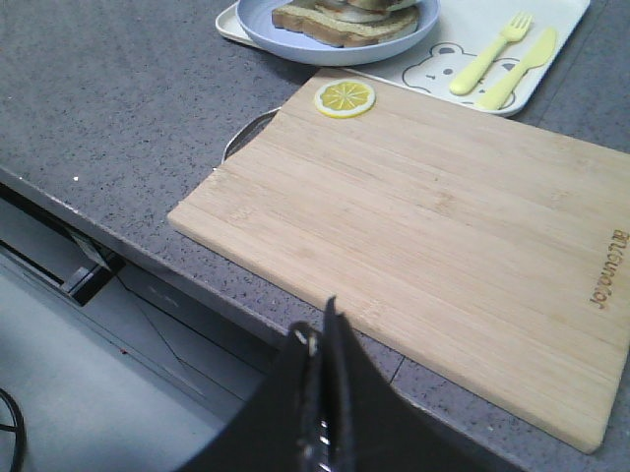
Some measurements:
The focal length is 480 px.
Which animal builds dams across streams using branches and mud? The beaver.
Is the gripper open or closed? It looks closed.
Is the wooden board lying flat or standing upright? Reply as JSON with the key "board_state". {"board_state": "lying flat"}
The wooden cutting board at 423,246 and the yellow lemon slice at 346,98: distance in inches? Just about 7.2 inches.
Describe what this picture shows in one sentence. A gripper's dark fingertips are near the edge of a speckled dark tabletop holding a wooden board with a lemon slice on it, next to a plate of bread and a white tray with a pale yellow fork and knife.
